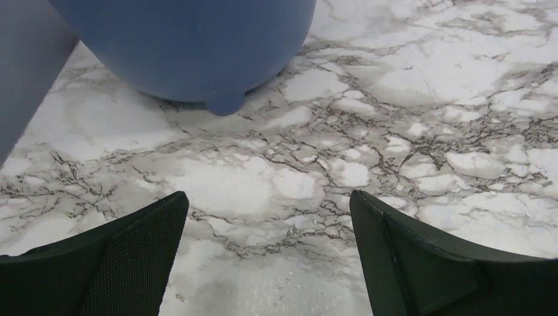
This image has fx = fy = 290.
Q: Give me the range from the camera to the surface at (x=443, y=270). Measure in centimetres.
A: 6.7
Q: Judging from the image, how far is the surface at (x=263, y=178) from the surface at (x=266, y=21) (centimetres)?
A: 11.1
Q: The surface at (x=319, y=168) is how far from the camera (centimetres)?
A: 21.8
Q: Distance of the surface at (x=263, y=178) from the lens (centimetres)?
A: 21.7
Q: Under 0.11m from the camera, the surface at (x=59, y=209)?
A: no
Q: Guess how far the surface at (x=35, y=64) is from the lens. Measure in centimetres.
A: 31.2
